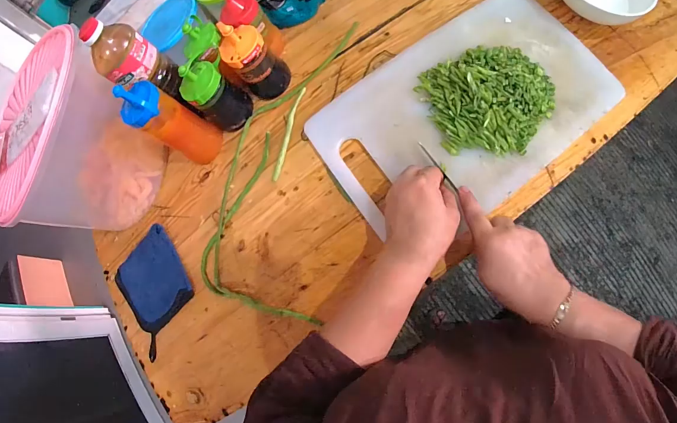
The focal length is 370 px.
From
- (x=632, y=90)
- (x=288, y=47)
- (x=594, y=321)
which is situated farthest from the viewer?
(x=288, y=47)

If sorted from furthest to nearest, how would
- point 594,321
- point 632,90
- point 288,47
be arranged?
point 288,47 > point 632,90 > point 594,321

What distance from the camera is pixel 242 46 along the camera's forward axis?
16.98 inches

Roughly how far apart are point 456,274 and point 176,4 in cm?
61.5

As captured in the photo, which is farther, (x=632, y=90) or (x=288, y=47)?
(x=288, y=47)

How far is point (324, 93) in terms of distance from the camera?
509 mm

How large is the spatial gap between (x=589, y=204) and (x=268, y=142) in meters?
1.122

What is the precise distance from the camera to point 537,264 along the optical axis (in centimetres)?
32.5

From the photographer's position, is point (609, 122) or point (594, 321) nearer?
point (594, 321)

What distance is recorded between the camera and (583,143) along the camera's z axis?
0.391 meters

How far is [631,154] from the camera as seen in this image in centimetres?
103.4

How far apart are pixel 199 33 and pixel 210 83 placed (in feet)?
0.292

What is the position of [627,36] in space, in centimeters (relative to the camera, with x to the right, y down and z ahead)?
(43.2, -27.7, 38.3)

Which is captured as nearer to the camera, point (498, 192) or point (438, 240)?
point (438, 240)

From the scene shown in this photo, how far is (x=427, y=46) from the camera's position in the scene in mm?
468

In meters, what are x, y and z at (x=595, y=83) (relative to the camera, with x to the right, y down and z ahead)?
(0.342, -0.178, 0.385)

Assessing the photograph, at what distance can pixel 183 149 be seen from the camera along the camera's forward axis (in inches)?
19.08

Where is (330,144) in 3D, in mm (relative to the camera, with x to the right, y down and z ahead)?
(-12, -90, 491)

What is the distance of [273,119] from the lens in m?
0.527

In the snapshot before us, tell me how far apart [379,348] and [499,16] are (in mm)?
473

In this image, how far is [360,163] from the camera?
1.563 ft

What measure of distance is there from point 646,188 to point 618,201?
0.490 feet

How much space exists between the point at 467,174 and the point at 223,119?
1.205 feet
